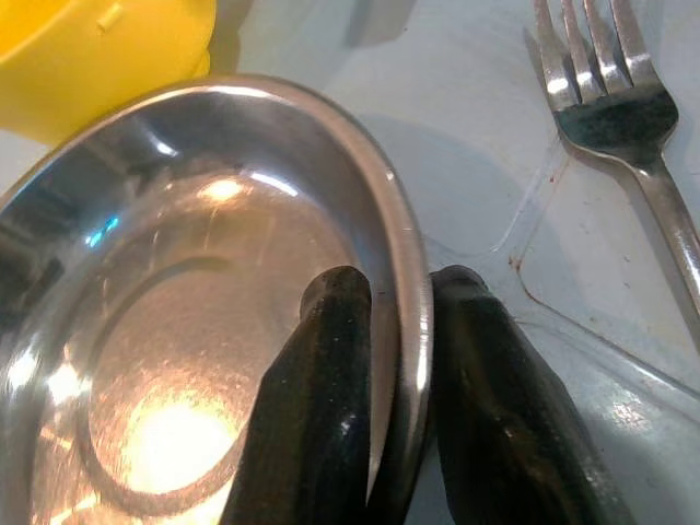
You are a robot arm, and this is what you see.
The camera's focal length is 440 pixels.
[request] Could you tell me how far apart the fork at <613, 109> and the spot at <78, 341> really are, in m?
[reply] 0.182
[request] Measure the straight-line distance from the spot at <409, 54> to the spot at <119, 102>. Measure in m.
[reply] 0.105
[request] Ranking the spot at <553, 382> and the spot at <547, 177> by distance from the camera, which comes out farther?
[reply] spot at <547, 177>
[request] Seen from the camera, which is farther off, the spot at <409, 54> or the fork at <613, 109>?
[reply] spot at <409, 54>
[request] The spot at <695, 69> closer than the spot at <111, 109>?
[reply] Yes.
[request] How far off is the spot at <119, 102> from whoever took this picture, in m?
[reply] 0.159
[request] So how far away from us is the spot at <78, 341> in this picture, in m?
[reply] 0.158
